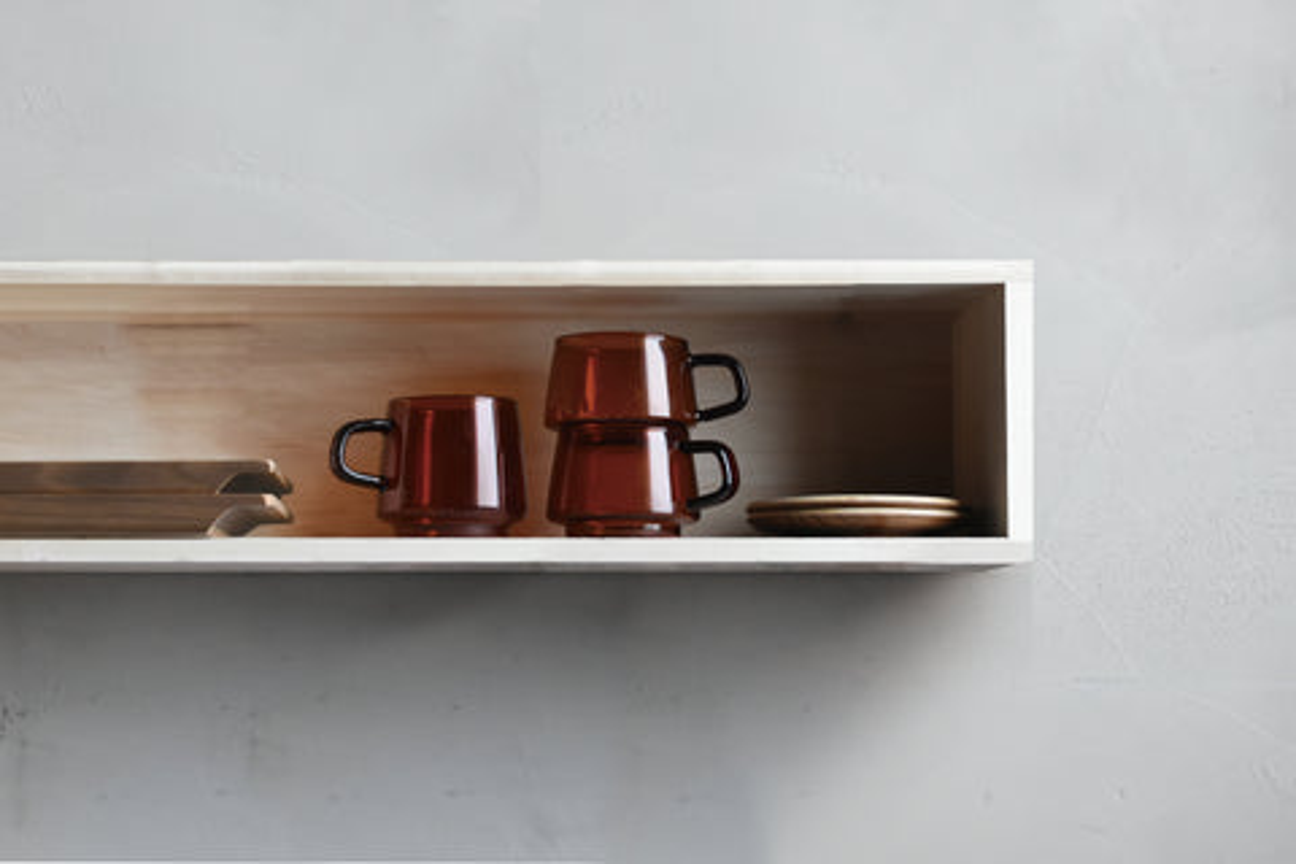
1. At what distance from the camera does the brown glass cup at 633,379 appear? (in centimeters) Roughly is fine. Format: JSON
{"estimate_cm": 129}
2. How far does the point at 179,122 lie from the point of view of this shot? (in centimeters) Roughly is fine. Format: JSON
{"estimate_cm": 145}
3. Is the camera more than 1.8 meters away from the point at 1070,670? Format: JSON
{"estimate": false}
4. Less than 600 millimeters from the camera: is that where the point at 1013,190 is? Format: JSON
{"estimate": false}
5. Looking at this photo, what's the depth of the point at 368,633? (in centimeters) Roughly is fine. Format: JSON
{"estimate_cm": 143}
